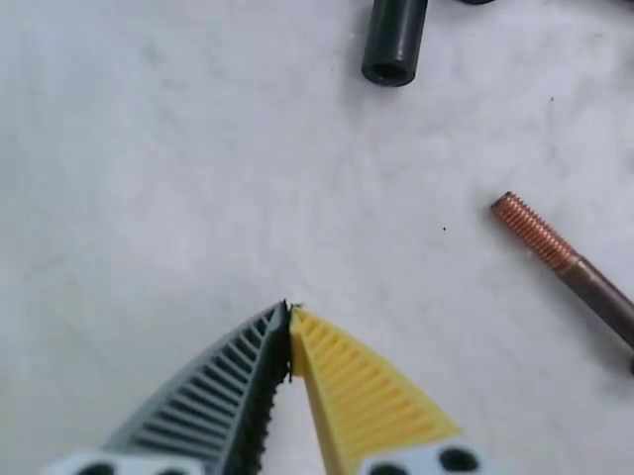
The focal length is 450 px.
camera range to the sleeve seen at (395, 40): 14.4 cm
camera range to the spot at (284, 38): 16.3 cm
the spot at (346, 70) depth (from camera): 15.9 cm
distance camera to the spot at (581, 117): 15.2 cm
